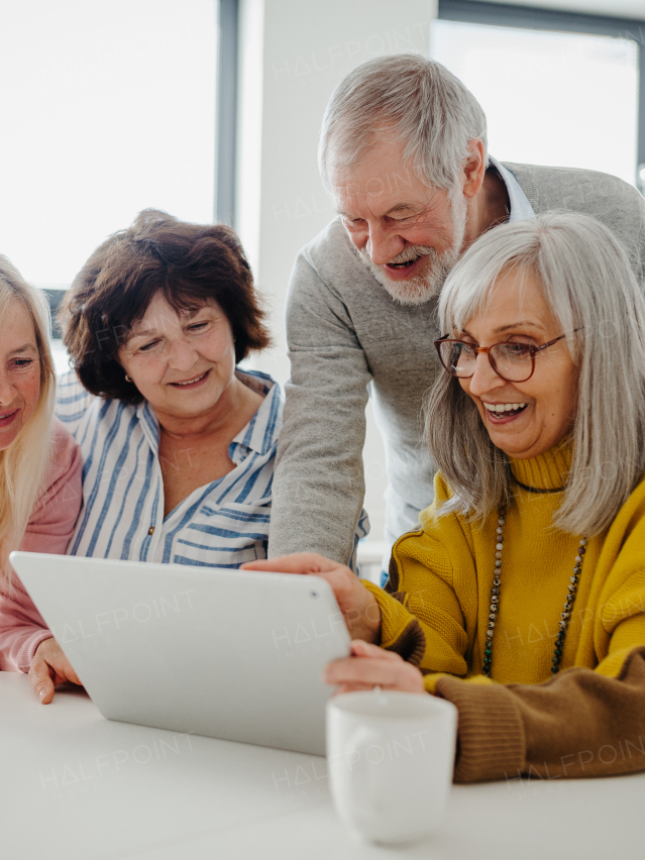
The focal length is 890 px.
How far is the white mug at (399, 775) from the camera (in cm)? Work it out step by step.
Endpoints: (391, 691), (391, 842)
Real size ~ 10.8 cm
Size in the image = 842 - 691 = 151 px
Distance = focal length * real size / size in the image = 890 * 10.8 / 151 = 63.7 cm
